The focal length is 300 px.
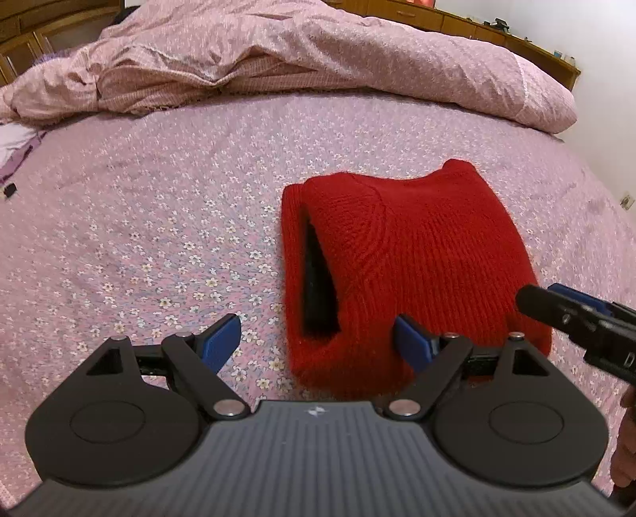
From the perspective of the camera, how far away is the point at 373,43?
1.691ft

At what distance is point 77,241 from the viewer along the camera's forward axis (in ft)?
0.891

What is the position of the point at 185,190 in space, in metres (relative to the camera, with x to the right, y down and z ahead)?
(-0.167, -0.074, 0.345)

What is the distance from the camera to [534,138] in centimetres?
59.7

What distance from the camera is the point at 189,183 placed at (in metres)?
0.356

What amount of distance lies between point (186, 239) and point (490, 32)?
2542 millimetres

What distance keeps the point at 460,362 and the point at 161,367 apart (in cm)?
9.6

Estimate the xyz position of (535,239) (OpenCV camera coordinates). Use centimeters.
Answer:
(30.1, -1.4, 33.2)

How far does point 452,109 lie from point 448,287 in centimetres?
63.2

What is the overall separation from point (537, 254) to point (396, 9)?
227.8 cm

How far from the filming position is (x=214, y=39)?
1.699ft

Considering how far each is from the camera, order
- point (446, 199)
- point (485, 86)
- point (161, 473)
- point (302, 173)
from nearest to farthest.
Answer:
point (161, 473) → point (446, 199) → point (302, 173) → point (485, 86)

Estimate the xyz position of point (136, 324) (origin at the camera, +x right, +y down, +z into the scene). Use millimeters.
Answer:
(-158, 66, 219)

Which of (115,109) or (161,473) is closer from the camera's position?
(161,473)

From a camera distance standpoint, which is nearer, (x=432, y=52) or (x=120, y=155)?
(x=120, y=155)

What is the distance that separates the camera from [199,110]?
1.699ft

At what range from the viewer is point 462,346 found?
3.52 inches

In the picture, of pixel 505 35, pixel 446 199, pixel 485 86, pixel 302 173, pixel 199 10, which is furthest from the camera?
pixel 505 35

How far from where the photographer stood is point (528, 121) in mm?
635

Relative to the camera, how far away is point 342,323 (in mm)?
143

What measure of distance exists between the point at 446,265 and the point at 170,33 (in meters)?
0.718

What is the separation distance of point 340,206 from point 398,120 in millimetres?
418

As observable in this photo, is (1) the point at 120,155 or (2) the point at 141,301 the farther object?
(1) the point at 120,155
